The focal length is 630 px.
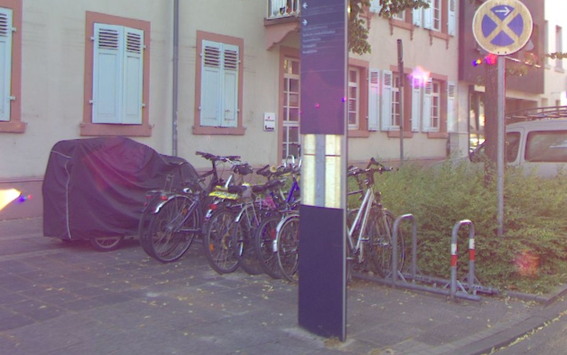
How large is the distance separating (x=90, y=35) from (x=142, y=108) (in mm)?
1588

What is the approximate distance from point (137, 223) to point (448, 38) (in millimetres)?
16539

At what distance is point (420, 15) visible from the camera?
19311 millimetres

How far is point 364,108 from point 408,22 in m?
3.39

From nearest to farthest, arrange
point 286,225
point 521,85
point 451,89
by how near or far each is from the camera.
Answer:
point 286,225, point 451,89, point 521,85

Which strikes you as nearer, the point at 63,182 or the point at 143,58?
the point at 63,182

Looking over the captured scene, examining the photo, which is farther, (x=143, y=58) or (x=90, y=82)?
(x=143, y=58)

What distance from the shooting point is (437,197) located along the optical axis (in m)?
7.34

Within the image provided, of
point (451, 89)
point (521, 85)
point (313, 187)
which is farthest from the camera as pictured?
point (521, 85)

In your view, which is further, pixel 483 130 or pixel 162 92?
pixel 162 92

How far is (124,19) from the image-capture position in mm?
10678

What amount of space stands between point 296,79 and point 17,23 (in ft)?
20.7

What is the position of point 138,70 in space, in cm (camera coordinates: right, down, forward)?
(-258, -183, 1102)

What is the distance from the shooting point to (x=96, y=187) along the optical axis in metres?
7.22

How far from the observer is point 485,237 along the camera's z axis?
6.69 metres

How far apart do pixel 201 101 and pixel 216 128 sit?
66cm

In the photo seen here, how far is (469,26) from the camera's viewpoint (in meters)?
6.68

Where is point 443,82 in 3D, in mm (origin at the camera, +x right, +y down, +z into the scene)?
(5206, -3000, 20822)

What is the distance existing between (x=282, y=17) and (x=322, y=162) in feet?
30.1

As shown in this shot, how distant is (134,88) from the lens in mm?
10971

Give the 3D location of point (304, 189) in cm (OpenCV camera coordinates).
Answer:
(14, 8, 465)

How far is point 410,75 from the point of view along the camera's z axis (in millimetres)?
18921

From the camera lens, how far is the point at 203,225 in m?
6.65
